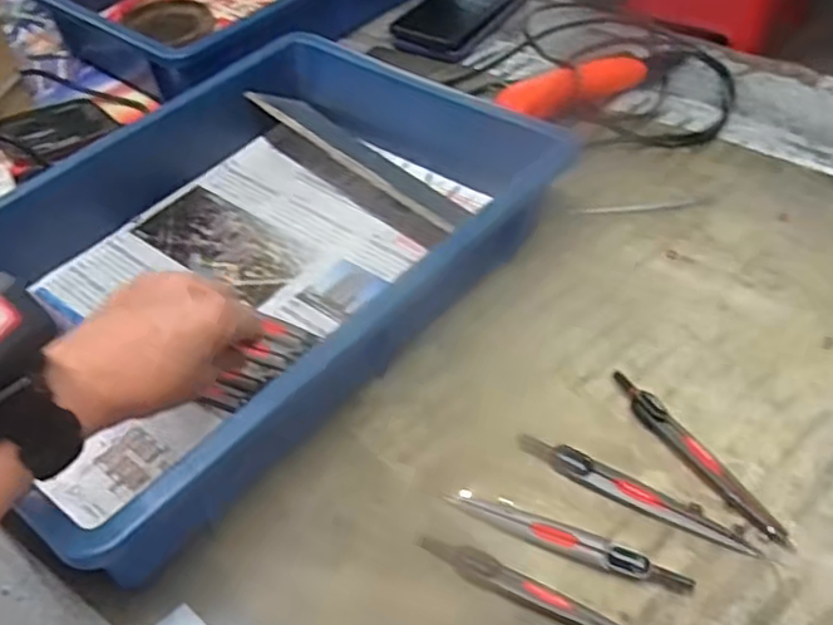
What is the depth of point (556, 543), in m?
0.403
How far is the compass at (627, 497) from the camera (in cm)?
42.4
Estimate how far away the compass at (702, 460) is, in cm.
44.0
